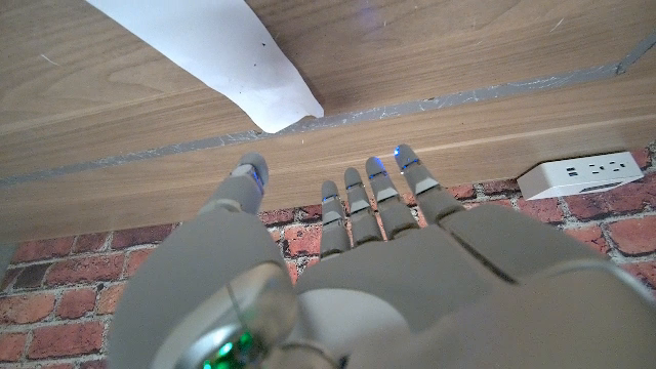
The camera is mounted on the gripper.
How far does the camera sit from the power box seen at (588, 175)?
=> 39.0 centimeters
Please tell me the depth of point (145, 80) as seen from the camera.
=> 20.2 centimeters
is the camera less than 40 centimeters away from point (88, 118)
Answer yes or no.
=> Yes
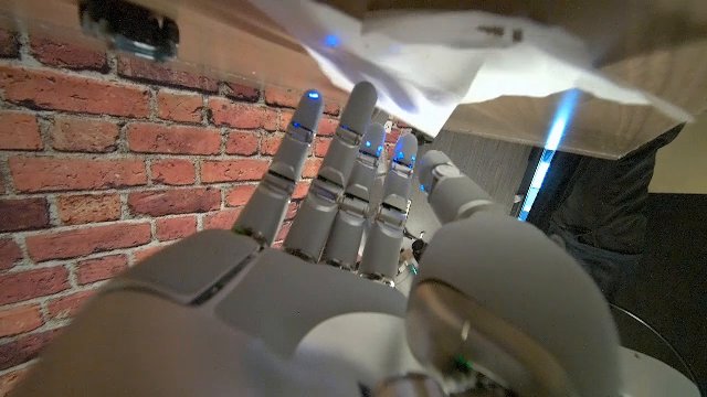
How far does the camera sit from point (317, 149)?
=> 87.2 centimeters
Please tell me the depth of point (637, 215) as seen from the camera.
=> 97.8 centimeters
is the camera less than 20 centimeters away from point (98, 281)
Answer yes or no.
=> No
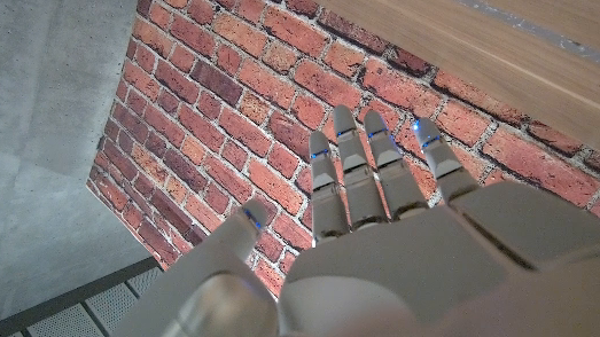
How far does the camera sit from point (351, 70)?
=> 58.5 centimeters
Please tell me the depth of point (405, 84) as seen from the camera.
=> 53.5 centimeters
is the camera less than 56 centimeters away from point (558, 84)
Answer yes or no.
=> Yes
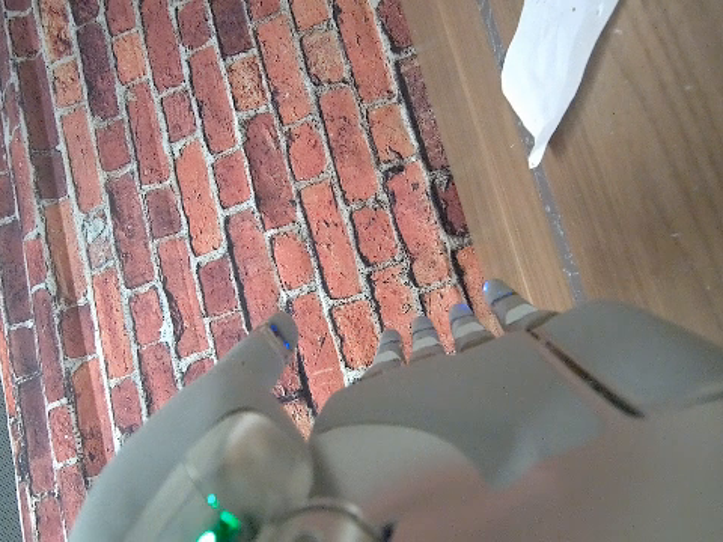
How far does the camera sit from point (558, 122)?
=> 19.1 centimeters
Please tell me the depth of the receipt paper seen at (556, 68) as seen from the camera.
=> 19.0 centimeters
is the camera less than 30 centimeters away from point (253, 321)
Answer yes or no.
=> No
